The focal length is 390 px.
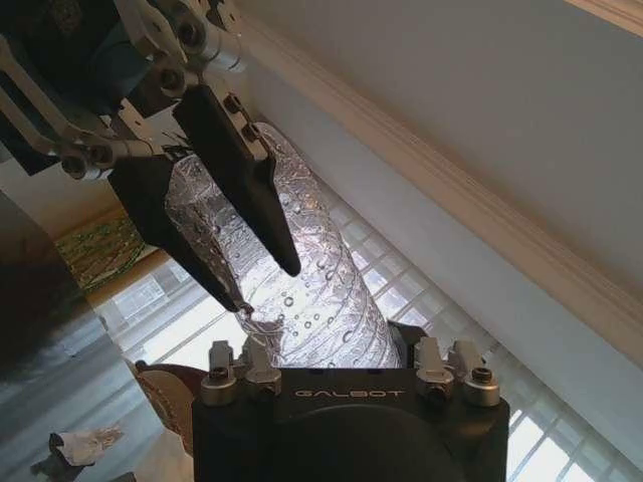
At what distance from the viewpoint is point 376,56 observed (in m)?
2.126

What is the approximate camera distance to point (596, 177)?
1.563 meters

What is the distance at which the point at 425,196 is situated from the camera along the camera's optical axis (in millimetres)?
2074

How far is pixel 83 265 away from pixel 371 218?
177.3 cm

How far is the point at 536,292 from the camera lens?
1.838 metres

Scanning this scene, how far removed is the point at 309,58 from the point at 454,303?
1928 millimetres

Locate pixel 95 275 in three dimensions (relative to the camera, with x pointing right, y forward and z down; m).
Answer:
(-1.123, 1.985, 0.165)

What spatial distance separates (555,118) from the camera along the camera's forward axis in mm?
1552

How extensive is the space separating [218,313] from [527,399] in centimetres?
205.2

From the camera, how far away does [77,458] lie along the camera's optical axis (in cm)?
30.7

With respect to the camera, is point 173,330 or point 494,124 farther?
point 173,330

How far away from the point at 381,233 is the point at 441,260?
54.6cm

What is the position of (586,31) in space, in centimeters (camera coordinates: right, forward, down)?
(89.5, 129.8, -70.5)

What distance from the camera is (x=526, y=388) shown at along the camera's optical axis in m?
2.475

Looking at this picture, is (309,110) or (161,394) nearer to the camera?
(161,394)

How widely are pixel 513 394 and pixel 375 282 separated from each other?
1.117 m

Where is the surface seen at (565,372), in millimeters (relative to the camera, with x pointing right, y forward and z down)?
(1305, 2049, 679)

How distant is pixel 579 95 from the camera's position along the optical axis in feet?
4.700

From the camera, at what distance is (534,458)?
2.277m

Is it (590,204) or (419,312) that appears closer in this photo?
(590,204)

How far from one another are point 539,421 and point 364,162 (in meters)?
1.907
